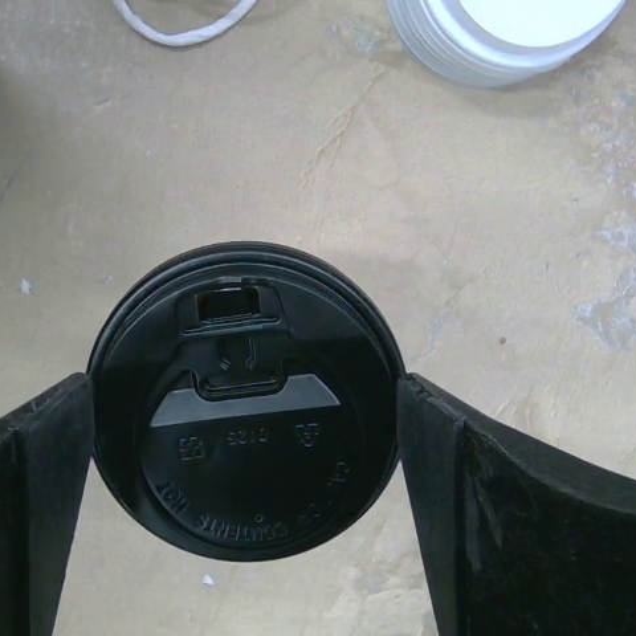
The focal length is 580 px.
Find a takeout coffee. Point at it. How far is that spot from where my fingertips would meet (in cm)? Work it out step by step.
Where the fingertips would meet: at (245, 386), depth ≈ 15.0 cm
Takeout coffee: at (249, 424), depth ≈ 14.8 cm
Ahead = object depth - fingertip depth = 14.8 - 15.0 = -0.2 cm
Right of the fingertips ≈ 0.1 cm
Down from the fingertips ≈ 1.0 cm
Total distance = √(ahead² + right² + down²) = √((-0.2)² + 0.1² + 1.0²) = 1.0 cm
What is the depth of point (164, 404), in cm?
14.7
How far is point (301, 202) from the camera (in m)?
0.257
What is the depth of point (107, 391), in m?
0.146
